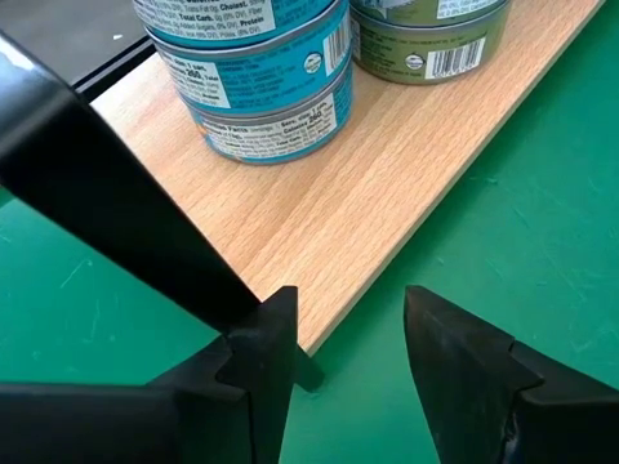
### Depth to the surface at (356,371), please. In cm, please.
around 19.7 cm

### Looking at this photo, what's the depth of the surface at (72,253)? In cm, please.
around 24.9 cm

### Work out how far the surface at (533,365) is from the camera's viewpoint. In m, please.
around 0.066 m

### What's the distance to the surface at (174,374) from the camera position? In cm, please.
around 6.3 cm

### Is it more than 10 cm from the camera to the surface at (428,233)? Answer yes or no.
yes

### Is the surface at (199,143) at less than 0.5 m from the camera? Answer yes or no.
yes

